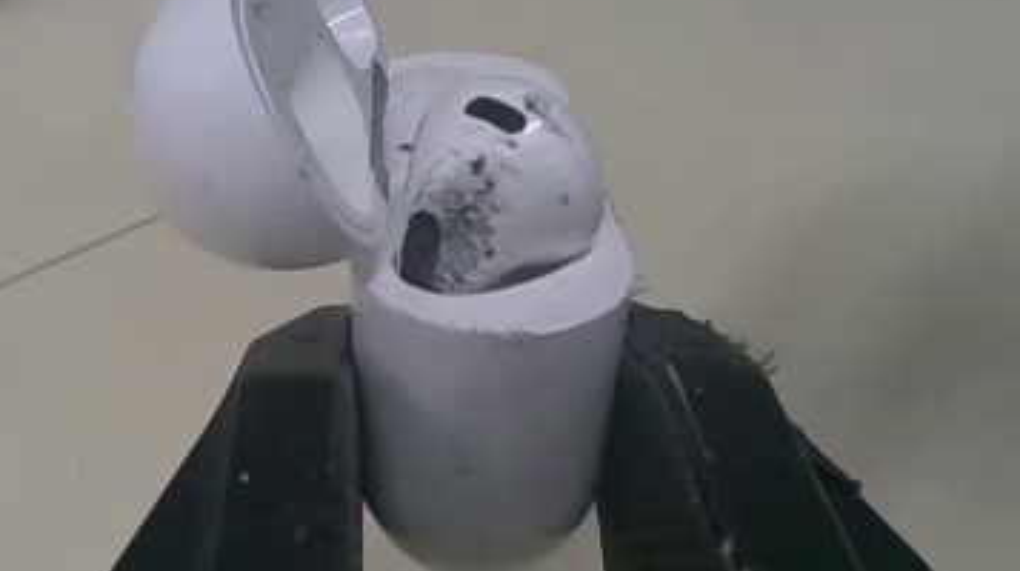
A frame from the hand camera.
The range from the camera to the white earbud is 3 in.
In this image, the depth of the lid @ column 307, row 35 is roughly 3 in.
